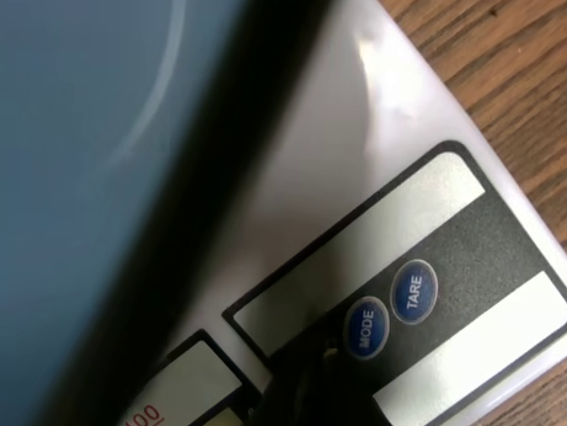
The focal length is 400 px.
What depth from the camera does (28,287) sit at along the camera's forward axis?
0.364 feet

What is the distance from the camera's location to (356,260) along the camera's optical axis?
0.092 meters

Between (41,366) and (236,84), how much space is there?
0.291 feet

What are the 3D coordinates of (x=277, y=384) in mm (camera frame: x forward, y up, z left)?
(70, -30, 1)

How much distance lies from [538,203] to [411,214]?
4.3cm

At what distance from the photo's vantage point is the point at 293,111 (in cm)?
9.2

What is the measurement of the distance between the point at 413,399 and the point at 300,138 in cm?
6.9

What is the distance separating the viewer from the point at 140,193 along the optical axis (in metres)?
0.102

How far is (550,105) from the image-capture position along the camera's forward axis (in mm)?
102

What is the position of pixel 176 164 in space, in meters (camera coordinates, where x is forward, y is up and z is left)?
(0.099, 0.012, 0.025)

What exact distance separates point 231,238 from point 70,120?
1.99 inches

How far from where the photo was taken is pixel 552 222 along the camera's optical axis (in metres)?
0.102

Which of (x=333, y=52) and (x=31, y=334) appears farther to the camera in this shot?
(x=31, y=334)

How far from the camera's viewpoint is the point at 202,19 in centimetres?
9.8

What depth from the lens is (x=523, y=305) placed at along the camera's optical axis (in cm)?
8.9

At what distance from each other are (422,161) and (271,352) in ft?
0.189

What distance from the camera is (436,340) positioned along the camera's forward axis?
93 mm

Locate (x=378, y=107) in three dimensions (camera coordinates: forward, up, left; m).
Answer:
(0.089, 0.024, -0.021)

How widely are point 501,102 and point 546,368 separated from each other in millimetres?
70
